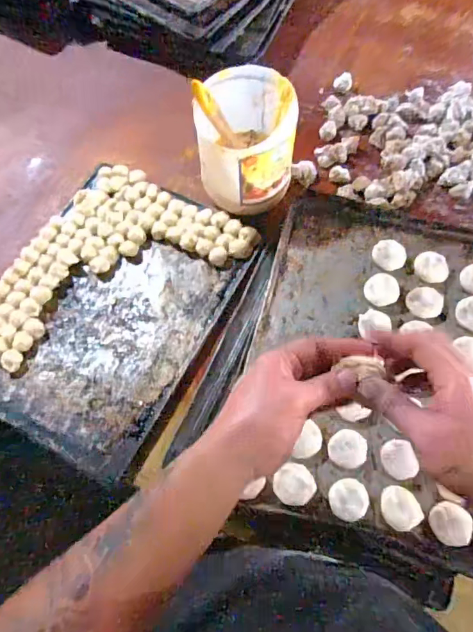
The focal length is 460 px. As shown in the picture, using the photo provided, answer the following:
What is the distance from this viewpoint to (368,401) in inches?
14.53

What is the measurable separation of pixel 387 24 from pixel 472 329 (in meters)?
0.647

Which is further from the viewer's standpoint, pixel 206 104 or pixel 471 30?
pixel 471 30

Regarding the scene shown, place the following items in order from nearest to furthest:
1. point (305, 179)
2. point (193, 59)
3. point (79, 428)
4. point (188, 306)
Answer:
point (79, 428)
point (188, 306)
point (305, 179)
point (193, 59)

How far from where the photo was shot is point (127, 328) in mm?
690

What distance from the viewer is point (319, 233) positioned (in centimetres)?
68.2

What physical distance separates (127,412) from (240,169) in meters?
0.375

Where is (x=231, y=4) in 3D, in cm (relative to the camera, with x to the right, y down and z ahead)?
(-1.0, -55.4, 82.3)

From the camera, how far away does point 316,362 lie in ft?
1.252

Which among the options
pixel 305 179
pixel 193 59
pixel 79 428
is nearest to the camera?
pixel 79 428

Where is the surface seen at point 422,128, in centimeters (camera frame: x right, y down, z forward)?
(32.3, -32.5, 79.6)

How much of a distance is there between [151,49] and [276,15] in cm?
24.3

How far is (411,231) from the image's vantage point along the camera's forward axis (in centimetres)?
68.2

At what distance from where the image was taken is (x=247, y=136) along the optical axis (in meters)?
0.741

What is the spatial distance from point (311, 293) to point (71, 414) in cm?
37.8

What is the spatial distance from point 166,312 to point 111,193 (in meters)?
0.228

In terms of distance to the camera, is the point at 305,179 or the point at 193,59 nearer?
the point at 305,179

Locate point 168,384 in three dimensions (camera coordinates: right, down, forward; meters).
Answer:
(-0.098, 0.097, 0.651)

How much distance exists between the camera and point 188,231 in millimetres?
734

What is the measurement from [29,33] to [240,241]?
620mm

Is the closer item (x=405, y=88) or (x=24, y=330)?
(x=24, y=330)

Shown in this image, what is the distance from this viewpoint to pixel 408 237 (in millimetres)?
679

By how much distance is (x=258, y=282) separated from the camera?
26.90 inches
